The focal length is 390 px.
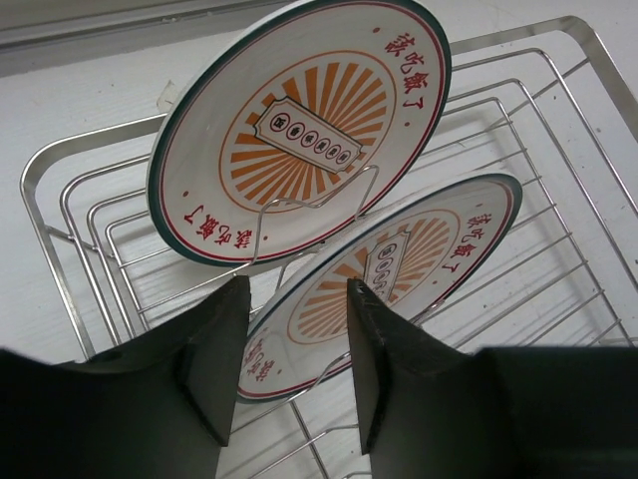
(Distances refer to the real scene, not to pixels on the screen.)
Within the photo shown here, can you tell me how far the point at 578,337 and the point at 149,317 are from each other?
1.266ft

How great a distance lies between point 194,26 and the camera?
0.337 m

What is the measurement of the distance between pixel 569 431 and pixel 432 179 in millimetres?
356

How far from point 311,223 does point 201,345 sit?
0.185 meters

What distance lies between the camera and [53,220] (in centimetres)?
25.9

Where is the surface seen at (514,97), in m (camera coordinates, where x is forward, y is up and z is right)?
(0.431, 0.162, 0.226)

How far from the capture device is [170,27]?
330mm

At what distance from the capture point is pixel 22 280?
24.6 centimetres

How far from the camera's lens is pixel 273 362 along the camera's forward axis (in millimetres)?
201

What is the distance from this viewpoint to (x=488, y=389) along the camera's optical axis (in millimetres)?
38

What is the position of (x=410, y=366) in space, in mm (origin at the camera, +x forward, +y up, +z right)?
(66, -21, 17)

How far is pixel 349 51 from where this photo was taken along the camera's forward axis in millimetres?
173

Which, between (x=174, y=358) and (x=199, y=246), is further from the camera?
(x=199, y=246)

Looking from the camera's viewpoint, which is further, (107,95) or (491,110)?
(491,110)

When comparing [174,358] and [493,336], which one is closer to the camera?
[174,358]

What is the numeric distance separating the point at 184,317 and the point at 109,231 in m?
0.201

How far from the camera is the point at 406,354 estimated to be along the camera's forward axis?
0.249 feet

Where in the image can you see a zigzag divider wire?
(318, 205)
